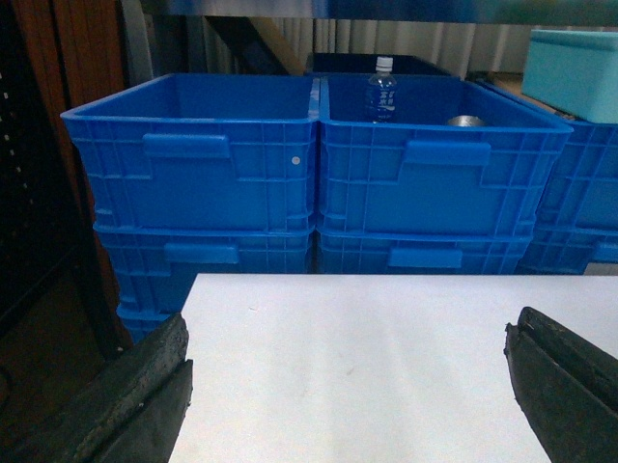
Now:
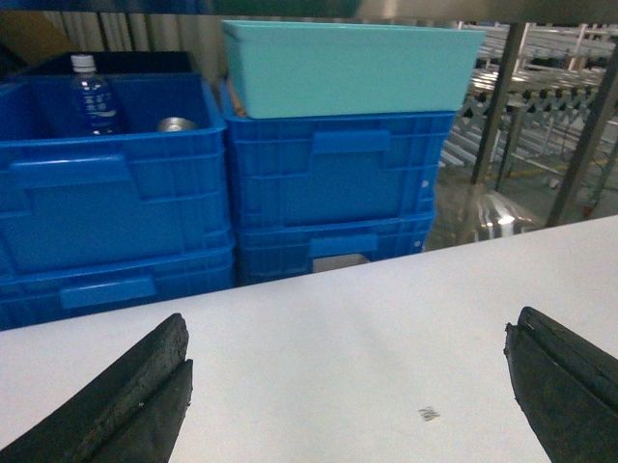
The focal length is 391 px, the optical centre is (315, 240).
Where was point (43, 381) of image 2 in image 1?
[402, 320]
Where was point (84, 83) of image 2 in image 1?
[380, 80]
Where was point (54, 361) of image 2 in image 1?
[402, 306]
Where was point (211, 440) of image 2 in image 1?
hidden
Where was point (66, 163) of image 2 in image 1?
[449, 146]
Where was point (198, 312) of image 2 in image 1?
[505, 289]
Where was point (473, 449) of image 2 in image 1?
out of view
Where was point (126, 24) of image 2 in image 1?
[335, 29]
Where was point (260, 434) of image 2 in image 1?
out of view
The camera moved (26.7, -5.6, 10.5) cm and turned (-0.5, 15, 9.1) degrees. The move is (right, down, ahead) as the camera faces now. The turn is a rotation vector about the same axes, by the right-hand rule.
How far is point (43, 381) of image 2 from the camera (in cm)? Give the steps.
Match in image 1: (402, 320)
Lens distortion: small
Corrected for the turn = (402, 320) rotated by (0.5, -15, -9.1) degrees = (309, 308)
Shift in x = 309 − 43 = 266 px
Pixels from centre = 309 − 315 = -6 px
Depth = (focal length × move right − pixels from centre × move ahead) ÷ shift = (391 × 26.7 − (-6) × 10.5) ÷ 266 = (10439.7 − (-63)) ÷ 266 = 10502.7 ÷ 266 = 39.5 cm
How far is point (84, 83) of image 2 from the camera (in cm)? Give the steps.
Match in image 1: (380, 80)
Lens distortion: small
Corrected for the turn = (380, 80) rotated by (0.5, -15, -9.1) degrees = (251, 76)
Shift in x = 251 − 84 = 167 px
Pixels from centre = 251 − 315 = -64 px
Depth = (focal length × move right − pixels from centre × move ahead) ÷ shift = (391 × 26.7 − (-64) × 10.5) ÷ 167 = (10439.7 − (-672)) ÷ 167 = 11111.7 ÷ 167 = 66.5 cm
